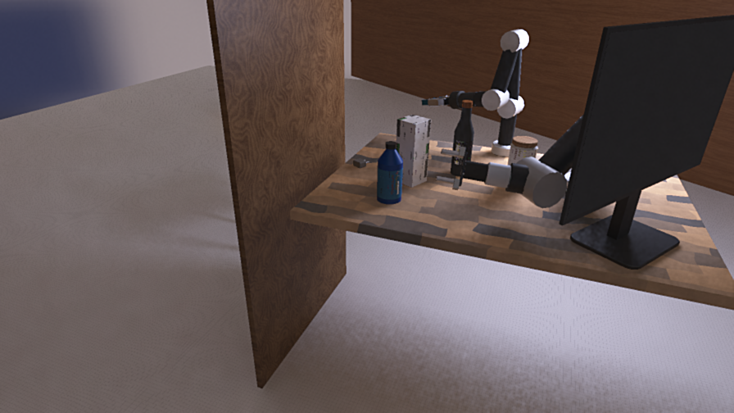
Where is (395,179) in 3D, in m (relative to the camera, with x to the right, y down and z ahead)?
(0.076, -0.074, 1.257)

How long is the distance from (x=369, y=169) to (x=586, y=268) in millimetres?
729

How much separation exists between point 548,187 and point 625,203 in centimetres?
17.0

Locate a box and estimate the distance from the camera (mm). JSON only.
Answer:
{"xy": [414, 147], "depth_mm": 1334}

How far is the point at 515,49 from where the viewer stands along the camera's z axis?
147.5 cm

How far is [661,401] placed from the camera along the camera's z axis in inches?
62.62

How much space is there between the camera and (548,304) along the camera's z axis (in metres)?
2.049

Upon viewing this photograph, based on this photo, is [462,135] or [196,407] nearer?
[462,135]

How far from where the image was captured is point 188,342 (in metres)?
1.814

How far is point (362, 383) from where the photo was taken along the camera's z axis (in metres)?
1.648

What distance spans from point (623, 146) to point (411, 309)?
1256 millimetres

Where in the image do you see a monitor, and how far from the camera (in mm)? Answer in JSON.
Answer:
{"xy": [645, 127], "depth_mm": 954}

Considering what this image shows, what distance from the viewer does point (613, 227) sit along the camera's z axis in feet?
3.642

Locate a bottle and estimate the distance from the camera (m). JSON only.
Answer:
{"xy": [463, 138], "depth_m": 1.411}

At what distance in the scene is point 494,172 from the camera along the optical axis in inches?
45.77

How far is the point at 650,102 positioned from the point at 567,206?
0.903ft

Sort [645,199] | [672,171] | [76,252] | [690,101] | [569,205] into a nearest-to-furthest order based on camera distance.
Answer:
[569,205], [690,101], [672,171], [645,199], [76,252]

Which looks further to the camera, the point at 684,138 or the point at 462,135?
the point at 462,135

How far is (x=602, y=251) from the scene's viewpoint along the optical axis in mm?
1065

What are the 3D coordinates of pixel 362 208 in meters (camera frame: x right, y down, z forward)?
(-0.012, 0.006, 1.265)
